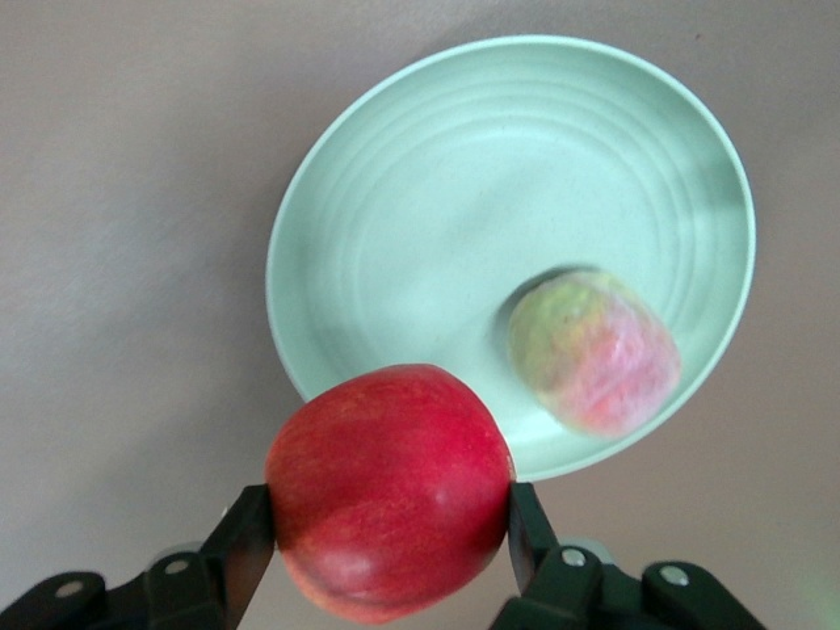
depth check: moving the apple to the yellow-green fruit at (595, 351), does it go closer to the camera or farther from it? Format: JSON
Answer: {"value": "farther"}
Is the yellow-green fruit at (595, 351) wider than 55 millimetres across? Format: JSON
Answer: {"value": true}
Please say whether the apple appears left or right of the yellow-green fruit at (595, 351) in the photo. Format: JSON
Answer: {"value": "left"}
